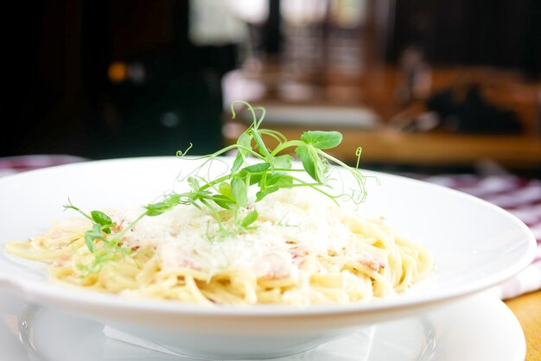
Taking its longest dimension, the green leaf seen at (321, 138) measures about 0.8 in.
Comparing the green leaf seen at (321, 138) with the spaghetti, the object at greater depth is the green leaf.
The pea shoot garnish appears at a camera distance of 17.6 in.
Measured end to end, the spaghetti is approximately 7.2 in.
